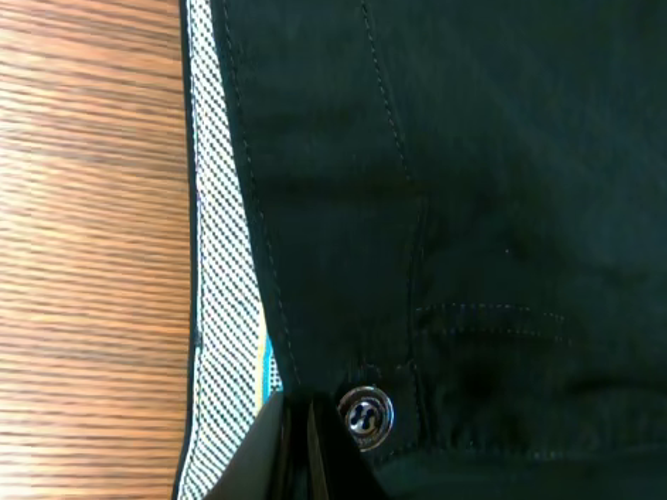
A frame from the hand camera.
Question: Guess how far point x=645, y=441 is from the lens. Give it in inches.
Answer: 7 inches

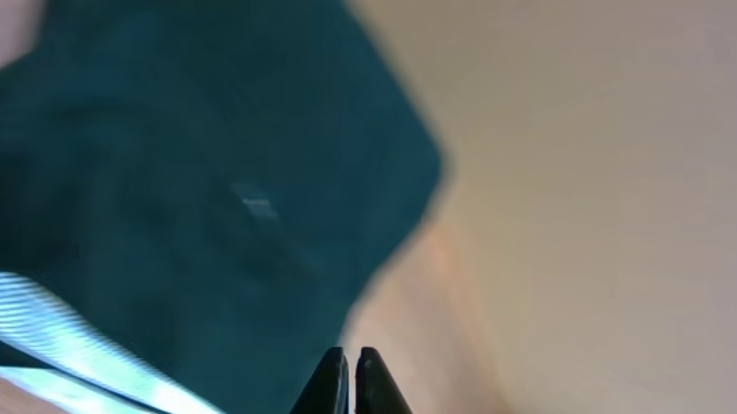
Question: Guess how far point x=189, y=161 is from the lens. Give it in inches.
Answer: 9 inches

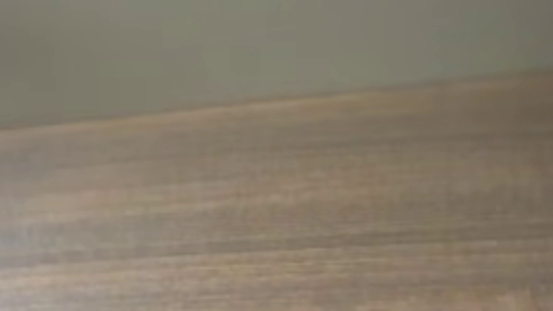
Question: Guess how far point x=464, y=168 is from the lens. Give it in inches.
Answer: 19 inches

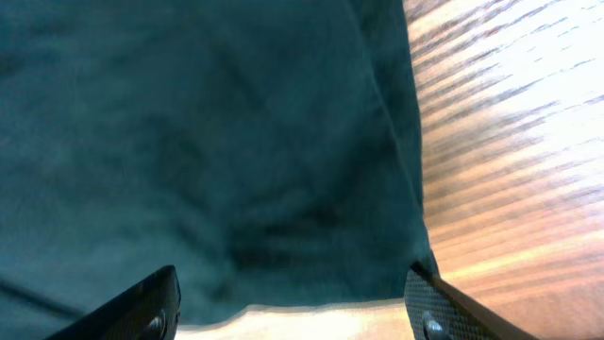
Question: Guess how far the shorts at x=209, y=150 is from the lens. Give it in inches.
Answer: 4 inches

